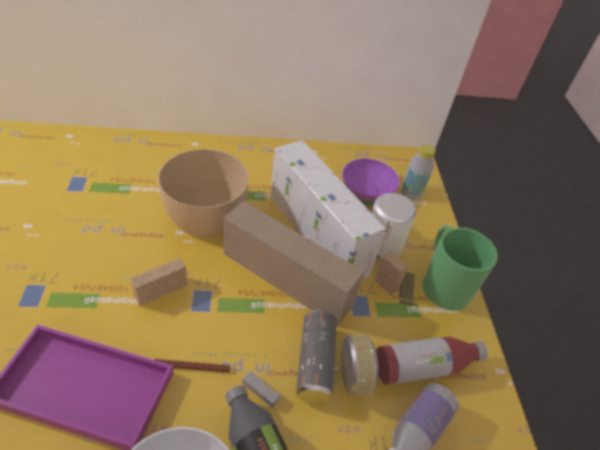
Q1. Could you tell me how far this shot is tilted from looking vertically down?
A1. Approx. 44°.

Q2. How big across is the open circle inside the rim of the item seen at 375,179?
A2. Approx. 11.7 centimeters.

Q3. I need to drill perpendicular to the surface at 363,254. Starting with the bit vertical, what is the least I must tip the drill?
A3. Approx. 90°.

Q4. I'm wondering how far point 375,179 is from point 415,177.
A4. Approx. 9.6 centimeters.

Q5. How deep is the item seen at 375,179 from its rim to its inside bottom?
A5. Approx. 3.7 centimeters.

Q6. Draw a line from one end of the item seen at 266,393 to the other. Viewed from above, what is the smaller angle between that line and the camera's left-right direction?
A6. Approx. 38°.

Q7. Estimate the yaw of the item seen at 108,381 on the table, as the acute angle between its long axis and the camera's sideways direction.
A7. Approx. 15°.

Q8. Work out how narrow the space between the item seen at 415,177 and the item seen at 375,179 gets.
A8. Approx. 1.5 centimeters.

